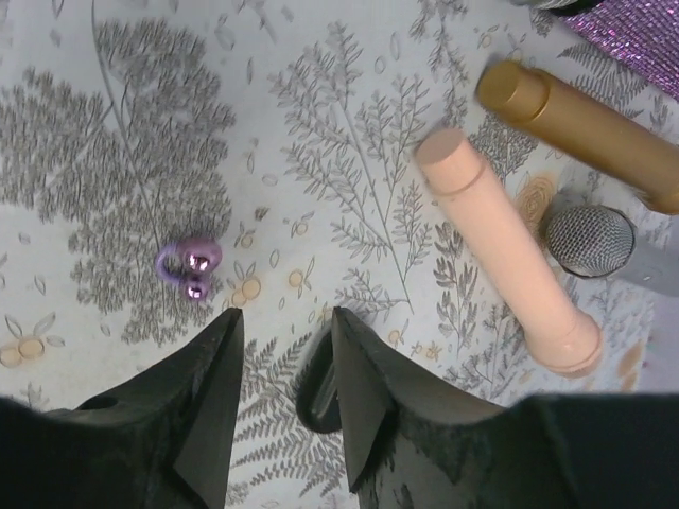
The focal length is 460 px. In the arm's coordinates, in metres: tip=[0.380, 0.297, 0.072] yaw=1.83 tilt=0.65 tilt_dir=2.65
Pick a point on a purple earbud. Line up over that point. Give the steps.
Purple earbud: at (199, 253)
Where the gripper would land: (220, 249)
Gap right in the picture: about -0.011 m
Gap up in the picture: about 0.002 m
Picture right, in the arm's axes = (cos(yaw), sin(yaw)) = (cos(1.83), sin(1.83)) = (-0.256, 0.967)
Picture up, in the arm's axes = (-sin(yaw), cos(yaw)) = (-0.967, -0.256)
Move = gap right * picture right + gap up * picture up = -0.011 * (-0.256, 0.967) + 0.002 * (-0.967, -0.256) = (0.001, -0.011) m
New position = tip + move = (0.380, 0.297) + (0.001, -0.011) = (0.381, 0.286) m
Length of the move = sqrt(0.001^2 + (-0.011)^2) = 0.011 m
Lined up before moving (within 0.02 m)? 0.011 < 0.02, so yes
